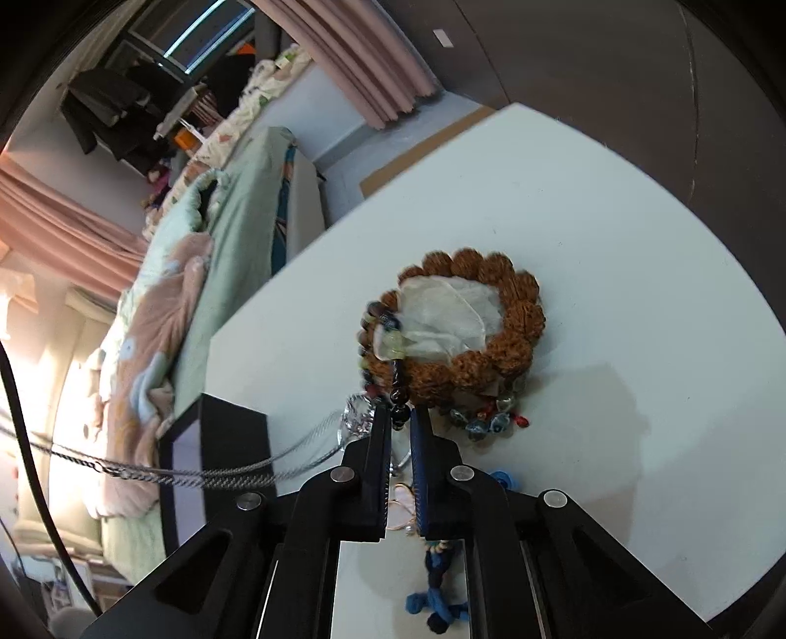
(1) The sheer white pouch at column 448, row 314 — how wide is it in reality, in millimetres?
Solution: I'd put it at 48 millimetres.
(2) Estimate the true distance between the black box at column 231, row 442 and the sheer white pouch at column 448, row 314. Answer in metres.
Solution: roughly 0.165 metres
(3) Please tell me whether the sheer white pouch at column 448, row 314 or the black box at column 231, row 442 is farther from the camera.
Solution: The black box.
